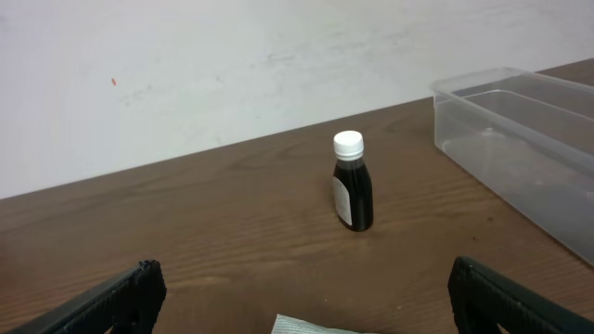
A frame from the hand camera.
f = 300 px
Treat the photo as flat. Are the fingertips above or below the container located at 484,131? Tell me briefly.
In the photo, the fingertips are below the container located at 484,131.
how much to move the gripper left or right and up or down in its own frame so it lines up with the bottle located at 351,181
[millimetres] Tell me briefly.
Go 54 millimetres to the right and 79 millimetres down.
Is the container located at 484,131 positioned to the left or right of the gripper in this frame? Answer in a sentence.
From the hand's current position, the container located at 484,131 is to the right.
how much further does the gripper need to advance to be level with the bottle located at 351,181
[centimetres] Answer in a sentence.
Measured along the approach axis, the fingertips are short of the bottle located at 351,181 by 20.4 centimetres.
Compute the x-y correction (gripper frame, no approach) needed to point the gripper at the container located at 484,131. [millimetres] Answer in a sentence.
It's 216 millimetres to the right and 44 millimetres down in the gripper's frame.
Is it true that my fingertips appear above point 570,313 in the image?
Yes.
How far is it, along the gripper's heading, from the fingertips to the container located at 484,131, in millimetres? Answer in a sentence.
Along the gripper's pointing direction, the container located at 484,131 lies ahead of the fingertips by 263 millimetres.
